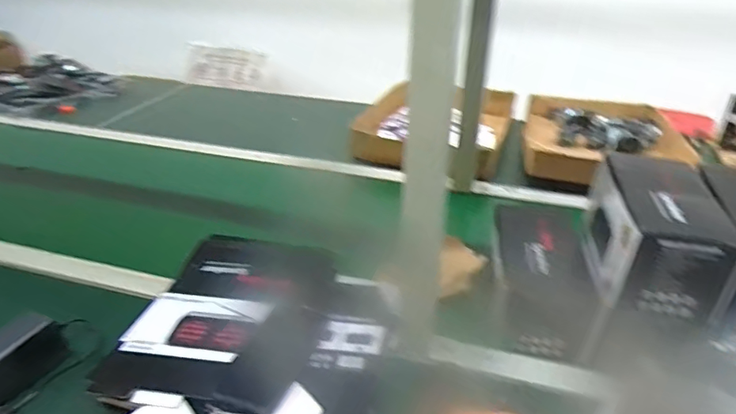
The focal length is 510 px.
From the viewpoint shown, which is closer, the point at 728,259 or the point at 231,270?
the point at 728,259

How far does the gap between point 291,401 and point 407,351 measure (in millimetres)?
156

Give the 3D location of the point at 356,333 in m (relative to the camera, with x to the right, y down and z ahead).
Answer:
(-0.013, 0.148, 0.601)

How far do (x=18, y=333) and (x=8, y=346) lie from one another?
16 mm

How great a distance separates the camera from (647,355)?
0.577m

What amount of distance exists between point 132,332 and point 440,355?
372mm

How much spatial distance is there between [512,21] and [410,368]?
1.387 metres

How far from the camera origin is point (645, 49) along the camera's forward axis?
1759mm

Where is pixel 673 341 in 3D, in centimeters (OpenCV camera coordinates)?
(33.6, 14.8, 56.5)

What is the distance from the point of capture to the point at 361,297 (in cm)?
68.5

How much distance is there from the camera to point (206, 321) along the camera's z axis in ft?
2.077

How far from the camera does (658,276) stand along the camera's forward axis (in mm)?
542

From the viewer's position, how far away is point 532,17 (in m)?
1.657

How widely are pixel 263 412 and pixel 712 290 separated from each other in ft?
1.560

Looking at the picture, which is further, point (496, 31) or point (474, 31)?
point (496, 31)

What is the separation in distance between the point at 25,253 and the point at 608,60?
69.37 inches

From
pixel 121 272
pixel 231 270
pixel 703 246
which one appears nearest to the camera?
pixel 703 246

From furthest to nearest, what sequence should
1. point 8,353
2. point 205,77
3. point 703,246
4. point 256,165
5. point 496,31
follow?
point 205,77, point 496,31, point 256,165, point 8,353, point 703,246

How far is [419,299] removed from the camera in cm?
59.3

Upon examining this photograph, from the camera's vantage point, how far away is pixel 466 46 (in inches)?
33.72

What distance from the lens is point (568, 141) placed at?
1214 millimetres

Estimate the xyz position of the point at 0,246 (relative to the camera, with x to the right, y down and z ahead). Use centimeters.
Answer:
(-57.3, 6.1, 80.3)

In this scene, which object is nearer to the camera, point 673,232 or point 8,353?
point 673,232
